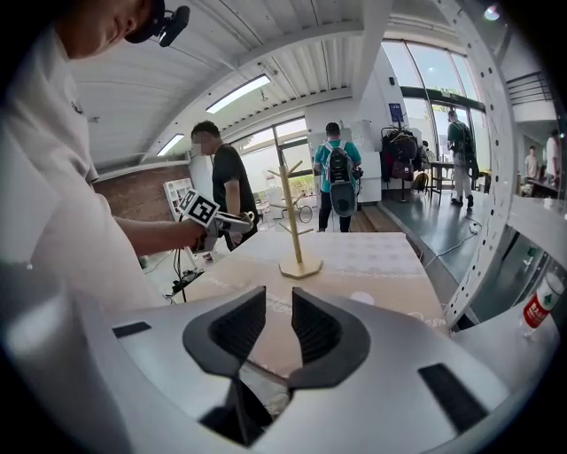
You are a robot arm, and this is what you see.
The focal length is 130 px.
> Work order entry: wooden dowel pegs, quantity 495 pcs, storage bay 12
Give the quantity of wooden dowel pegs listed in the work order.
495 pcs
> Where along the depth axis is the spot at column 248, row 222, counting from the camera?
415 mm
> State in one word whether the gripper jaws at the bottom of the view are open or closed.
Open
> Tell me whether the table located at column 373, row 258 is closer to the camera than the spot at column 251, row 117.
yes
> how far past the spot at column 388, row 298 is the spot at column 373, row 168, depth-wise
2050 mm
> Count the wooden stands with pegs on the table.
Just one
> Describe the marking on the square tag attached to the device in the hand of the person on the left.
It has a black-and-white blocky pattern, like a fiducial marker.
